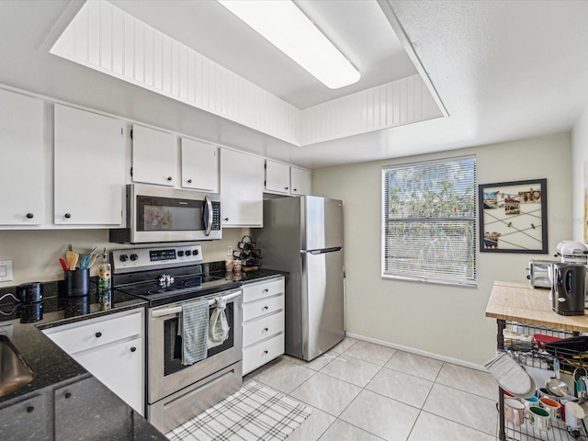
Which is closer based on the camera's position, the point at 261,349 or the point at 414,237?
the point at 261,349

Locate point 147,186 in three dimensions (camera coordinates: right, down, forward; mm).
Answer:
(-1062, -250, 2174)

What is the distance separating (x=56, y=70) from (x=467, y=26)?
6.10 ft

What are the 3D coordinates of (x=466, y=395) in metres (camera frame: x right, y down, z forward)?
(1.39, 1.41, 2.42)

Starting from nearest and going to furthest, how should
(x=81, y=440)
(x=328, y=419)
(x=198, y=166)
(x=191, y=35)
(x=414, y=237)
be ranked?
(x=81, y=440) < (x=191, y=35) < (x=328, y=419) < (x=198, y=166) < (x=414, y=237)

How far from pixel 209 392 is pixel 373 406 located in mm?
1244

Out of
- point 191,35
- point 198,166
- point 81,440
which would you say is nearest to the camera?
point 81,440

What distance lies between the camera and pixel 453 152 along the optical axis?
9.89ft

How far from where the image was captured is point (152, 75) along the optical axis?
5.48ft

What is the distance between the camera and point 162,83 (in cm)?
172

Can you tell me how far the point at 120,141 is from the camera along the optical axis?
2.09 metres

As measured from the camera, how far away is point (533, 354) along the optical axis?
1.58m

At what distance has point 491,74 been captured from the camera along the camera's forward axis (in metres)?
1.54

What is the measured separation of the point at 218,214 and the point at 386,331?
2270 mm

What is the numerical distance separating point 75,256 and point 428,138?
2.84m

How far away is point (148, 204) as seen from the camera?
217cm

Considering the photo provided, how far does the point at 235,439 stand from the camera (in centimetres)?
193

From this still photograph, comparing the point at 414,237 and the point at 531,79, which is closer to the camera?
the point at 531,79

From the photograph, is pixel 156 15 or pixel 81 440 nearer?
pixel 81 440

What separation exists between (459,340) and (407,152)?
1932mm

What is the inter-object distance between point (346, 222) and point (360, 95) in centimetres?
166

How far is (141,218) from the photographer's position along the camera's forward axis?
83.7 inches

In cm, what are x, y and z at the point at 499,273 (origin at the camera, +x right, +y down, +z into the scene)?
(188, 48, 275)
